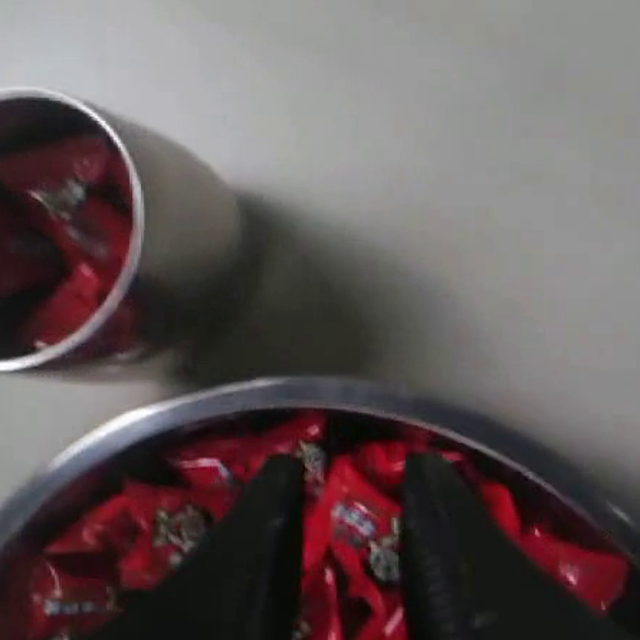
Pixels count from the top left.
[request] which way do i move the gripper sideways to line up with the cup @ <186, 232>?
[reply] left
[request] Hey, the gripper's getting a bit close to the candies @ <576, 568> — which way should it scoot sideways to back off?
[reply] left
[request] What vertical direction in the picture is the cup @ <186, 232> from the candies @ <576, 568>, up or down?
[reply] up
